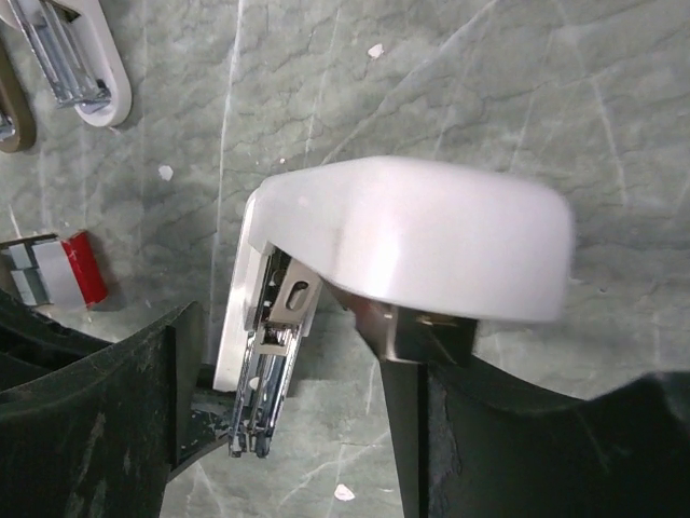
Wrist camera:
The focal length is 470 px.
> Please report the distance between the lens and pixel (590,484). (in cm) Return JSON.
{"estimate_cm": 4.7}
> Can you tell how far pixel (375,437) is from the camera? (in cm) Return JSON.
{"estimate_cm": 19.2}
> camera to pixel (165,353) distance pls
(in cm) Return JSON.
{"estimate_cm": 11.2}
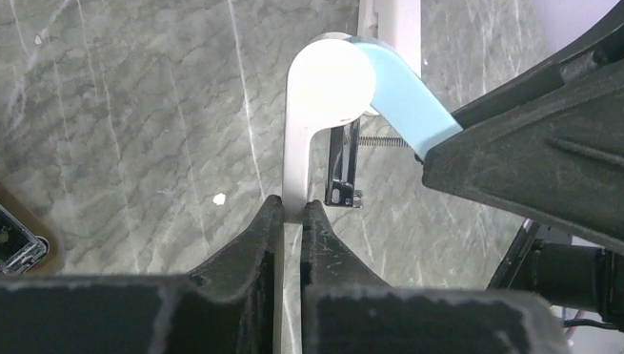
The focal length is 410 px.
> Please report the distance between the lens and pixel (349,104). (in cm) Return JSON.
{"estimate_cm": 11.8}
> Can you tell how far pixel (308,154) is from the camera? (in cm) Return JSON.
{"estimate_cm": 12.6}
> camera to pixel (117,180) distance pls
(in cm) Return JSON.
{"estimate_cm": 19.2}
